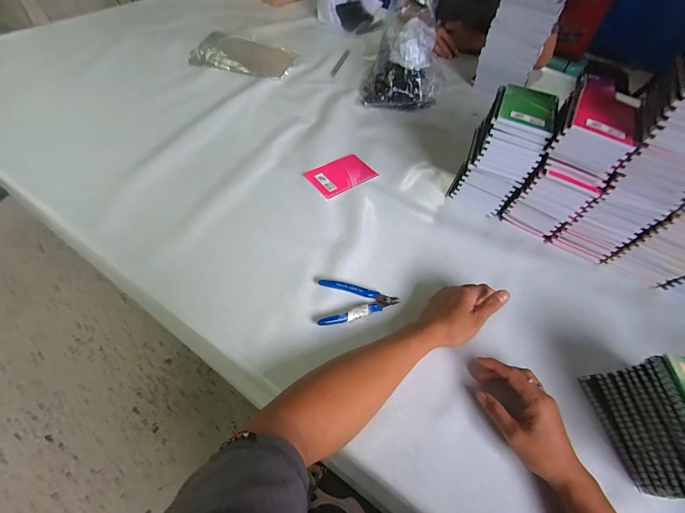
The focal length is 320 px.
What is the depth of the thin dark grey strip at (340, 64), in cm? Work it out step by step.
Edges: (349, 49), (330, 76)
Real size parallel to the image plane ≈ 9.3 cm
Size in pixels = √((349 − 330)² + (76 − 49)²) = 33 px
Depth = focal length × real size ÷ size in pixels = 320 × 9.3 ÷ 33 = 90.2 cm
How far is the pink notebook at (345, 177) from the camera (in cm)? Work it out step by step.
Edges: (303, 173), (378, 175)
Real size parallel to the image plane ≈ 14.6 cm
Size in pixels = √((378 − 303)² + (175 − 173)²) = 75 px
Depth = focal length × real size ÷ size in pixels = 320 × 14.6 ÷ 75 = 62.3 cm
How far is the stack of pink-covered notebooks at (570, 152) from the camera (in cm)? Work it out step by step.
Edges: (613, 84), (530, 232)
Real size parallel to the image plane ≈ 28.8 cm
Size in pixels = √((613 − 530)² + (232 − 84)²) = 170 px
Depth = focal length × real size ÷ size in pixels = 320 × 28.8 ÷ 170 = 54.2 cm
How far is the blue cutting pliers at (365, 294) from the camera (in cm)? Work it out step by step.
Edges: (316, 323), (399, 300)
Real size parallel to the image plane ≈ 12.4 cm
Size in pixels = √((399 − 316)² + (323 − 300)²) = 86 px
Depth = focal length × real size ÷ size in pixels = 320 × 12.4 ÷ 86 = 46.1 cm
